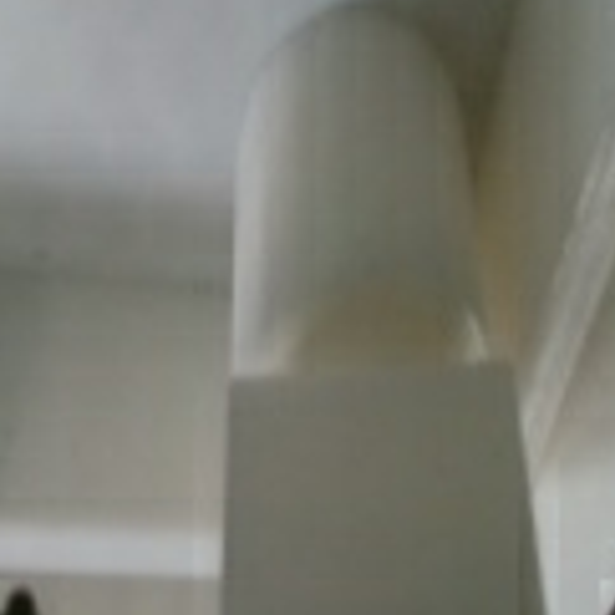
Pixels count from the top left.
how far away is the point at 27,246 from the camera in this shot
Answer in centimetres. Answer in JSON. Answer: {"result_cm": 12.4}
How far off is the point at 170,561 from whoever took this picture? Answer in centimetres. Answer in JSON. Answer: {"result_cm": 11.8}
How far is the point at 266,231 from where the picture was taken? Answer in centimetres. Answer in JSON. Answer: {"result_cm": 10.0}
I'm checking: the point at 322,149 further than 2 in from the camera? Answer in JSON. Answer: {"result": true}
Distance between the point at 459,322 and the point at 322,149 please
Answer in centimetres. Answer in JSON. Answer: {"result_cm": 2.1}
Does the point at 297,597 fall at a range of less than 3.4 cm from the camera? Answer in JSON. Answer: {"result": false}
